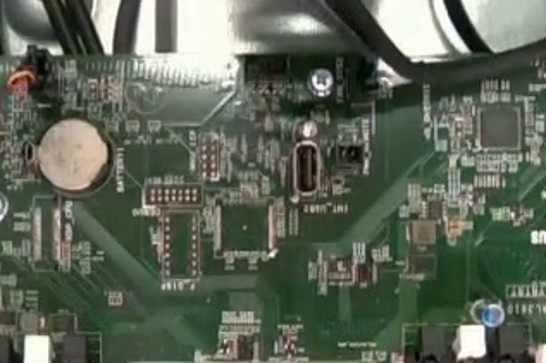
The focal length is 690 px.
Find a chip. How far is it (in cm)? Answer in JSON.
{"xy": [500, 119], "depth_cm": 19.8}
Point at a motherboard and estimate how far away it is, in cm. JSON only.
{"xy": [471, 317], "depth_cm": 19.6}
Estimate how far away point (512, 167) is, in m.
0.197
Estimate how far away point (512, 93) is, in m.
0.198
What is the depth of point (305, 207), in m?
0.197
